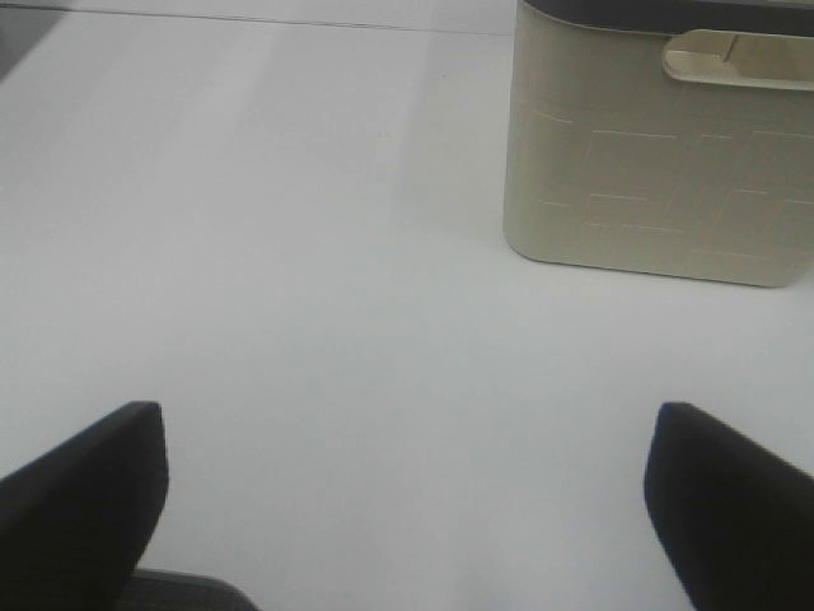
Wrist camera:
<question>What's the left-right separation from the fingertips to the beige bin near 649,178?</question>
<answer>15.1 centimeters to the right</answer>
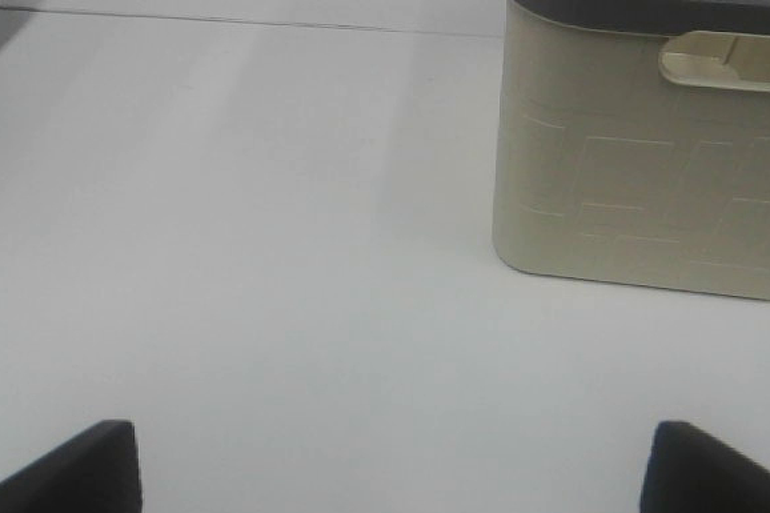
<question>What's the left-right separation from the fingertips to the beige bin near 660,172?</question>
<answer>15.6 centimeters to the right</answer>
